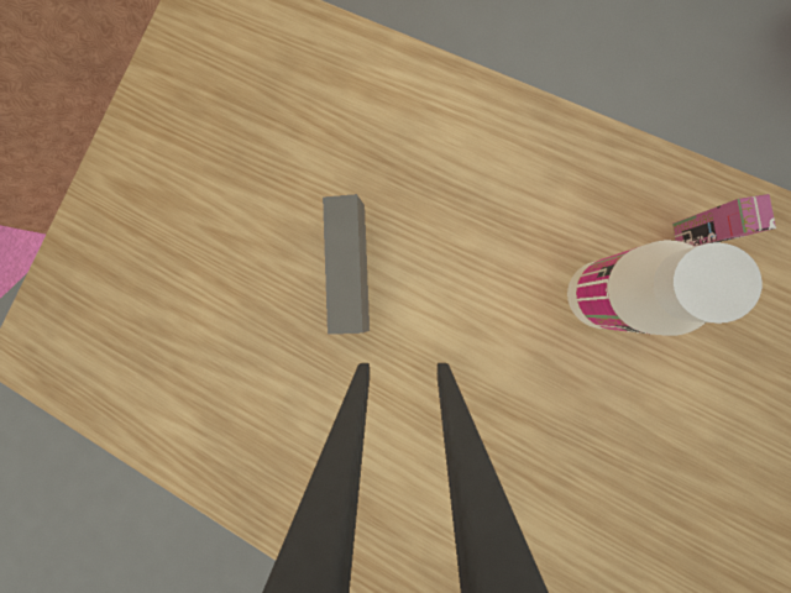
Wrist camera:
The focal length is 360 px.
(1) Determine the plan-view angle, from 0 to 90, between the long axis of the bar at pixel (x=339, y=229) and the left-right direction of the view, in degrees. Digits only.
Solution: 87
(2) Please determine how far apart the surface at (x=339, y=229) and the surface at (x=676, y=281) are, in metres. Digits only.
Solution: 0.172
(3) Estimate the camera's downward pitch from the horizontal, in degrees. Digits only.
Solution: 83
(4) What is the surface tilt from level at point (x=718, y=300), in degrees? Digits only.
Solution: 0
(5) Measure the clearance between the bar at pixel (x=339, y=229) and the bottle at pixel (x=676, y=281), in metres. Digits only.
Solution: 0.129
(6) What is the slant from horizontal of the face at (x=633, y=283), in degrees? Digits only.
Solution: 65
